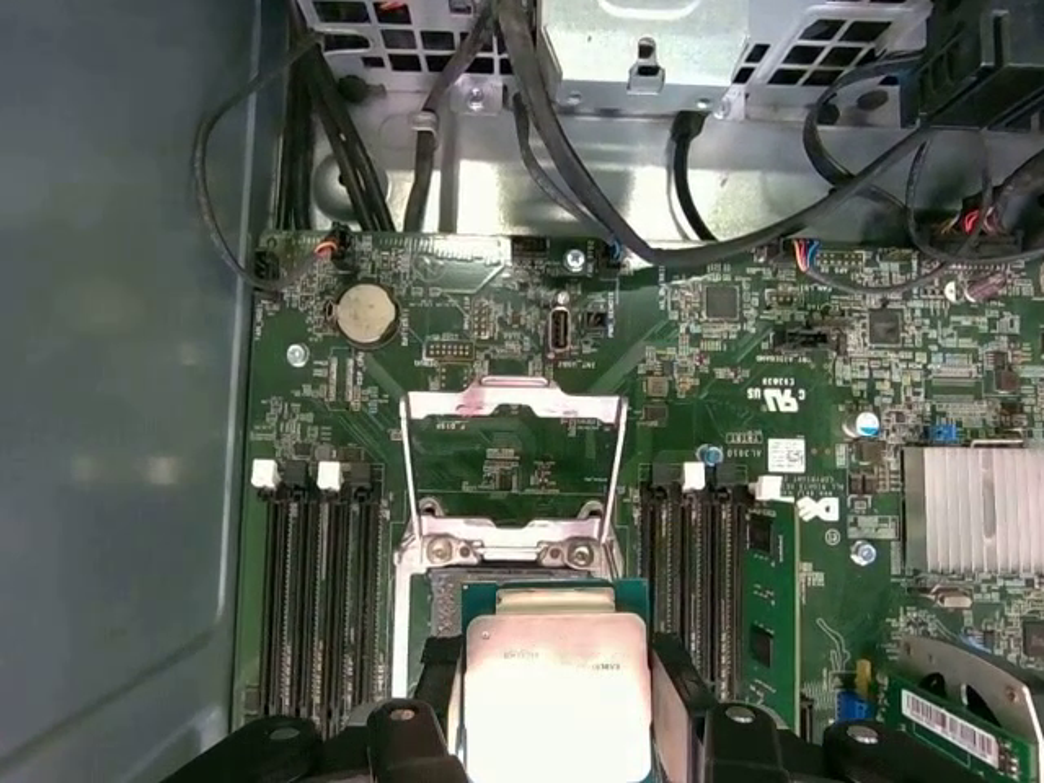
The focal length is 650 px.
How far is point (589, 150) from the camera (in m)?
0.246
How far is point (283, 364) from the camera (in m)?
0.221
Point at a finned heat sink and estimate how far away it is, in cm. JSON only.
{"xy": [981, 506], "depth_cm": 21.1}
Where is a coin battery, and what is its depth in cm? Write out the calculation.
Position in the image: (366, 312)
Opposite edges: (349, 288), (385, 342)
Size in the image = √((385 − 349)² + (342 − 288)²) = 65 px
Physical size ≈ 2.3 cm
Depth = focal length × physical size / size in the image = 650 × 2.3 / 65 = 23.0 cm
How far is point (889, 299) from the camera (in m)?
0.228
